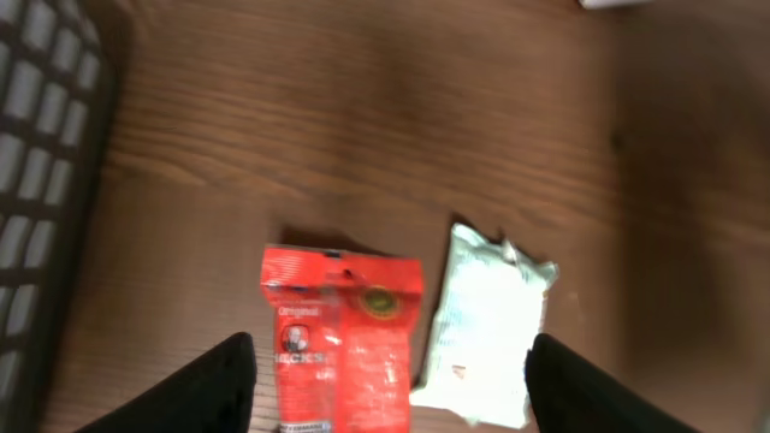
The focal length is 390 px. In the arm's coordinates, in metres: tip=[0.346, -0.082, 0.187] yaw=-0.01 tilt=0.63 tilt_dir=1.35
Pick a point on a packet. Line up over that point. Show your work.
Packet: at (343, 295)
Where the gripper would land: (347, 308)
Error right in the image ≈ -0.002 m
Error up in the image ≈ 0.009 m
Image right, in the arm's axes = (cos(yaw), sin(yaw)) = (cos(-0.01), sin(-0.01)) = (1.000, -0.010)
Image up, in the arm's axes = (-sin(yaw), cos(yaw)) = (0.010, 1.000)
Move = error right × image right + error up × image up = -0.002 × (1.000, -0.010) + 0.009 × (0.010, 1.000) = (-0.002, 0.009) m
Target = tip + move = (0.346, -0.082) + (-0.002, 0.009) = (0.344, -0.073) m
Length of the move = √((-0.002)² + 0.009²) = 0.009 m
Lined up before the move (within 0.02 m)? 0.009 < 0.02, so yes
